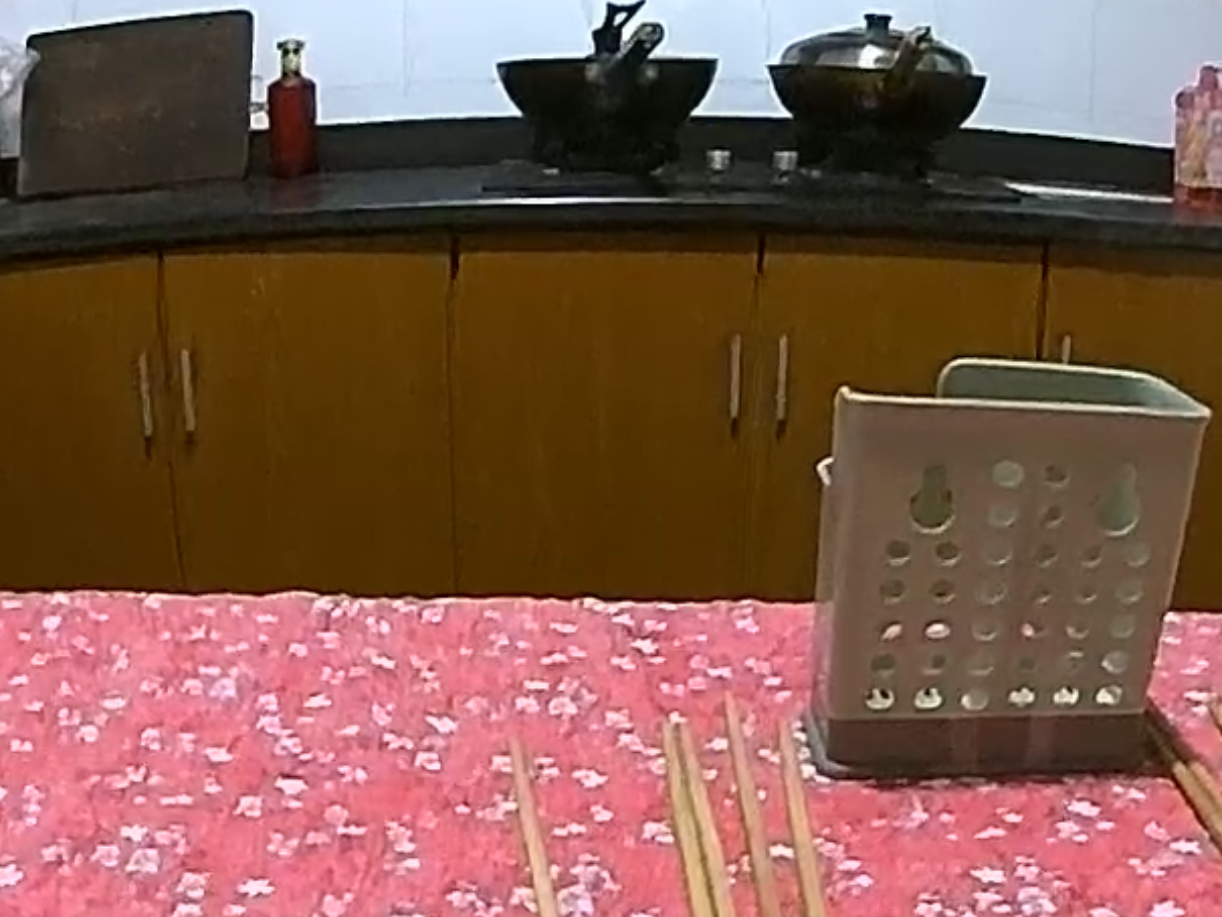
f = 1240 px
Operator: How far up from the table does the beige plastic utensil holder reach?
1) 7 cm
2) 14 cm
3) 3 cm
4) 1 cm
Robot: 2
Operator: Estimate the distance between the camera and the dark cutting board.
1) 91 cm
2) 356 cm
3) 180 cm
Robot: 3
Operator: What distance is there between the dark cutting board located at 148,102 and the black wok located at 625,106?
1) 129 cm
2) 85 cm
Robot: 2
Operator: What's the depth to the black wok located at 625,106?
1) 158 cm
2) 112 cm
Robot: 1
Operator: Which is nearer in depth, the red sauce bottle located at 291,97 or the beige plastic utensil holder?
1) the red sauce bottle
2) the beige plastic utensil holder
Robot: 2
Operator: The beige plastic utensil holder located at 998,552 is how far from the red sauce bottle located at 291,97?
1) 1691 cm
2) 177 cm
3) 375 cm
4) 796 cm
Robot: 2
